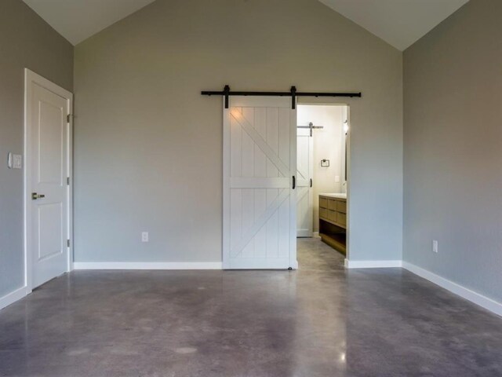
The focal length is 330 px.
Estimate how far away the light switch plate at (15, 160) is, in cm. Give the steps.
Edges: (11, 152), (11, 168)
Actual size ≈ 14.5 cm
Apparent size = 168 - 152 = 16 px
Depth = focal length × actual size / apparent size = 330 × 14.5 / 16 = 299.1 cm
